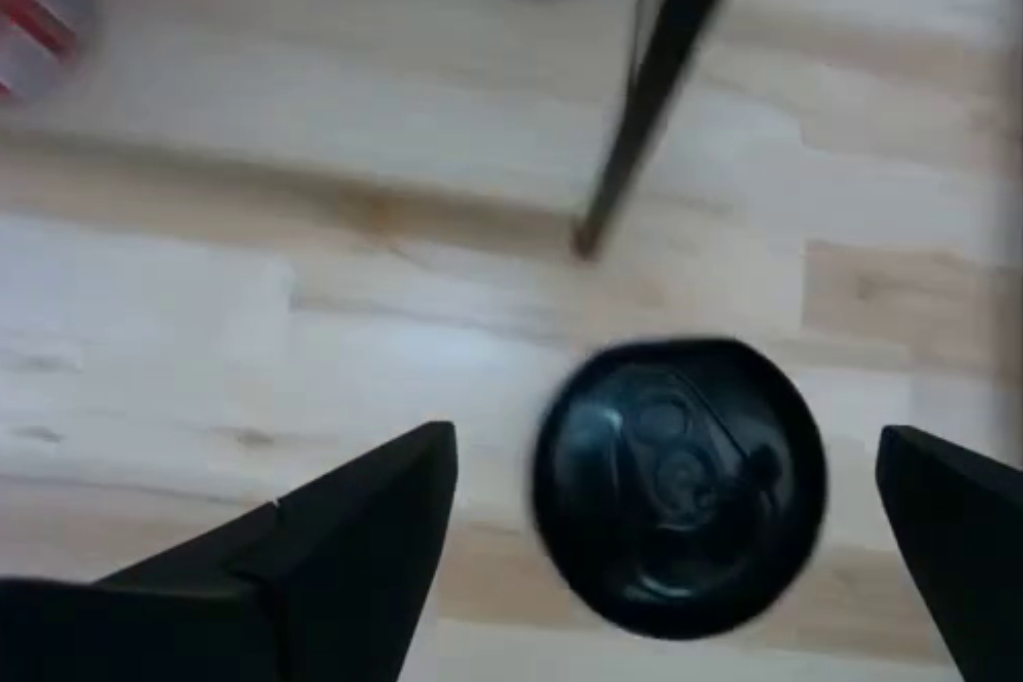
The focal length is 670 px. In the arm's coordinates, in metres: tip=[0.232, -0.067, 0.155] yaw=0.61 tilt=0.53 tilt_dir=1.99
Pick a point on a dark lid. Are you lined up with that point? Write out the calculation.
Dark lid: pixel (680, 457)
Going straight down, the gripper lands at: (664, 452)
Error right in the image ≈ 0.003 m
Error up in the image ≈ -0.001 m
Image right, in the arm's axes = (cos(yaw), sin(yaw)) = (cos(0.61), sin(0.61)) = (0.820, 0.573)
Image up, in the arm's axes = (-sin(yaw), cos(yaw)) = (-0.573, 0.820)
Move = error right · image right + error up · image up = 0.003 · (0.820, 0.573) + (-0.001) · (-0.573, 0.820) = (0.003, 0.001) m
New position = tip + move = (0.232, -0.067) + (0.003, 0.001) = (0.235, -0.066) m
Length of the move = √(0.003² + 0.001²) = 0.003 m
Lined up (within 0.02 m)? 0.003 < 0.02, so yes
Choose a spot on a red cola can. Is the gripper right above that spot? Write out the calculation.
Red cola can: pixel (15, 5)
Going straight down, the gripper lands at: (664, 452)
Error right in the image ≈ -0.179 m
Error up in the image ≈ 0.131 m
Image right, in the arm's axes = (cos(yaw), sin(yaw)) = (cos(0.61), sin(0.61)) = (0.820, 0.573)
Image up, in the arm's axes = (-sin(yaw), cos(yaw)) = (-0.573, 0.820)
Move = error right · image right + error up · image up = -0.179 · (0.820, 0.573) + 0.131 · (-0.573, 0.820) = (-0.222, 0.005) m
New position = tip + move = (0.232, -0.067) + (-0.222, 0.005) = (0.010, -0.062) m
Length of the move = √((-0.222)² + 0.005²) = 0.222 m
Lined up (within 0.02 m)? 0.222 ≥ 0.02, so no
